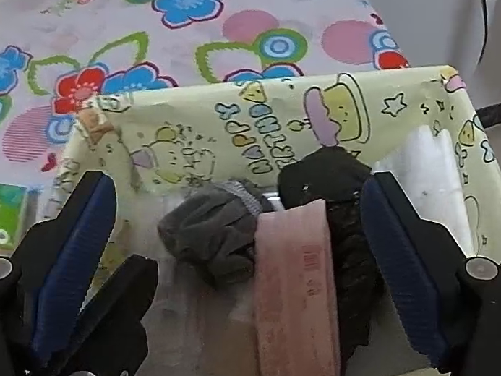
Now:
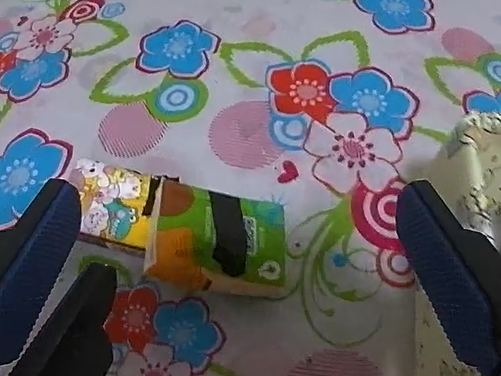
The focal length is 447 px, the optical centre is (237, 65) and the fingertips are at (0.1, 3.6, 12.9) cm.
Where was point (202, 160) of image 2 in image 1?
out of view
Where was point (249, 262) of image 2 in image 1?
out of view
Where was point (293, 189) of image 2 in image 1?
[49, 176]
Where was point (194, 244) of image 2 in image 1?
out of view
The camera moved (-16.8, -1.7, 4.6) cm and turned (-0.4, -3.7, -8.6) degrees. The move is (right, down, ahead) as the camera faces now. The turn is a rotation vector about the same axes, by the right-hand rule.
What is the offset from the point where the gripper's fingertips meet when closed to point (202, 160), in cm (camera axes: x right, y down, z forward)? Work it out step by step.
Same point in image 1: out of view, so can't triangulate
Depth by eye ~ 29.8 cm
Right of the camera ~ -2.3 cm
Down from the camera ~ 6.5 cm
Offset = (right, down, depth) - fingertips = (-2.3, 6.5, 29.8) - (0.1, 3.6, 12.9) = (-2.4, 2.9, 16.9) cm
Is that point where the fingertips would close? no
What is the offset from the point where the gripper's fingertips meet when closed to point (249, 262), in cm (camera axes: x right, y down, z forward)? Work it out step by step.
Same point in image 1: out of view, so can't triangulate
Depth by eye ~ 20.8 cm
Right of the camera ~ 0.6 cm
Down from the camera ~ 9.8 cm
Offset = (right, down, depth) - fingertips = (0.6, 9.8, 20.8) - (0.1, 3.6, 12.9) = (0.5, 6.2, 7.9) cm
Is that point where the fingertips would close? no
